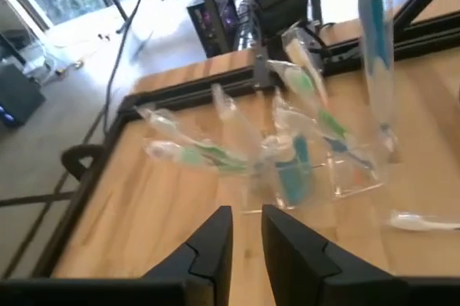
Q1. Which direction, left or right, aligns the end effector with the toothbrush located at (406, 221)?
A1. Right

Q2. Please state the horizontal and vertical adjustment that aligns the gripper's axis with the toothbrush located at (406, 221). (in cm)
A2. Right 18.1 centimetres / down 10.7 centimetres

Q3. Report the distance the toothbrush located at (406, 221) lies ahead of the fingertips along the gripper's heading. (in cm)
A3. 16.7 centimetres

